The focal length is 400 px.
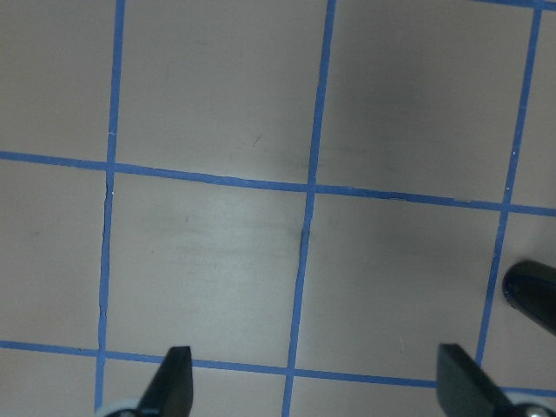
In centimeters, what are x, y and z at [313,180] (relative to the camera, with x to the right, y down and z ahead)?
(3.8, -3.3, 48.5)

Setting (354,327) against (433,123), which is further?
(354,327)

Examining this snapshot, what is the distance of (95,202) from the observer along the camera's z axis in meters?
0.48

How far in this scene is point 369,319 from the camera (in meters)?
0.51

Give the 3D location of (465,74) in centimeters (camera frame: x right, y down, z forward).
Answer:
(21.6, -15.7, 47.2)

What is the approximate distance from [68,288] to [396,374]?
16.92 inches

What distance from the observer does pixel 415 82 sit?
1.551 ft

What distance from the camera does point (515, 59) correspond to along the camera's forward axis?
47.1 centimetres

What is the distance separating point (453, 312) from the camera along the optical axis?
510mm

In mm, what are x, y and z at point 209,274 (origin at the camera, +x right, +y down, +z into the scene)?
(-89, 83, 498)

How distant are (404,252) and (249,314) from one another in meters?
0.21

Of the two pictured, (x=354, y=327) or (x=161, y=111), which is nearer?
(x=161, y=111)

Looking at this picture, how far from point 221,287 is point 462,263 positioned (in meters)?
0.30

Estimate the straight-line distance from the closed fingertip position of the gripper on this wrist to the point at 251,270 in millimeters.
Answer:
342

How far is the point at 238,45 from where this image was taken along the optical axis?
464 millimetres

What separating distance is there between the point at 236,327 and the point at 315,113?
0.28m

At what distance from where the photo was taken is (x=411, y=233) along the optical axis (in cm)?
49.6

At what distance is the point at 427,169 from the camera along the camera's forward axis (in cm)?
48.6

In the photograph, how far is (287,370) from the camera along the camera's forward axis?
20.31 inches

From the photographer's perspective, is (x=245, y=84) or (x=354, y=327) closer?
(x=245, y=84)

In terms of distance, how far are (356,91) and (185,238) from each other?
27.0 cm

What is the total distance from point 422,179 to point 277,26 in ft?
0.82

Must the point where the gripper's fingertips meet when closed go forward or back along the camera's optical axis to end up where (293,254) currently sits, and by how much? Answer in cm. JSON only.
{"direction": "forward", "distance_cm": 33.6}

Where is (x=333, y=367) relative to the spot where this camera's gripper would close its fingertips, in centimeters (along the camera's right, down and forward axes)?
(5.4, 14.8, 35.6)

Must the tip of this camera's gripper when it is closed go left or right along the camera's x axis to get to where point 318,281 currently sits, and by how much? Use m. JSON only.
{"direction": "right", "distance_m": 0.034}
